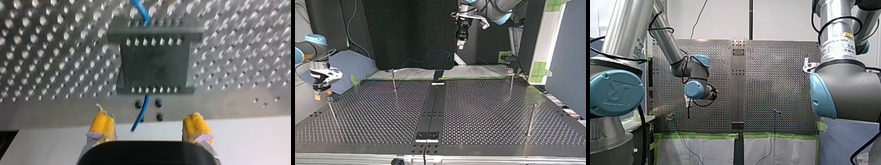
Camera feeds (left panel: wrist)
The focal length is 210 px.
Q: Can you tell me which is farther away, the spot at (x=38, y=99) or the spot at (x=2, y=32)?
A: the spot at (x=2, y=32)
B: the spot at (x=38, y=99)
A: B
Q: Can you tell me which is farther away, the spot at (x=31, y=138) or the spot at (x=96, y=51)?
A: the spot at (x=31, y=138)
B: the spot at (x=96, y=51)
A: A
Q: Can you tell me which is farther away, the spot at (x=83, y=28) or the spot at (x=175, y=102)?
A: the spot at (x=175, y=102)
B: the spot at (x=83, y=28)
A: A
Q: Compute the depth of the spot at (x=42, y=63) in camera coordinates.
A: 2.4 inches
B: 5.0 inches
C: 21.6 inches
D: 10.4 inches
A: D
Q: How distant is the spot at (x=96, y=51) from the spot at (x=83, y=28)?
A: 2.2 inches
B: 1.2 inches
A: B
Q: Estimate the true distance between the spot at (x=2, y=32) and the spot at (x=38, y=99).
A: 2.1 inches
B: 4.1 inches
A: B
